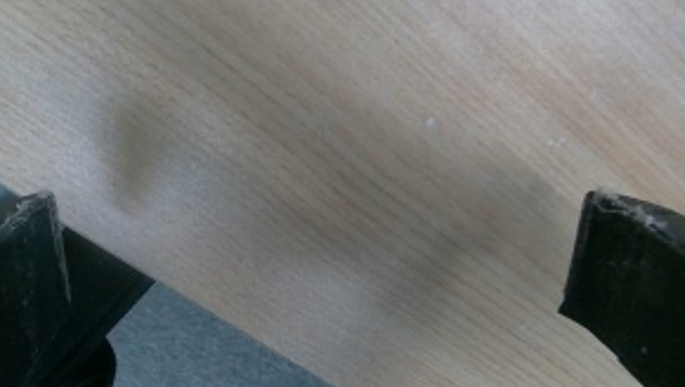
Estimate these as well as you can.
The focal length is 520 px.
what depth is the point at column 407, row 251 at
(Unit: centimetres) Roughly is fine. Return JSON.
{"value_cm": 12}
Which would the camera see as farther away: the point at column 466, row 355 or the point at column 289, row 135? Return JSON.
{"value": "point at column 466, row 355"}
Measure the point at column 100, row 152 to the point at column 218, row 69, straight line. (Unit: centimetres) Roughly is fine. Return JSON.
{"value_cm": 3}
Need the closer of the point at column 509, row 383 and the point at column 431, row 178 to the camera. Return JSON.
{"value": "point at column 431, row 178"}
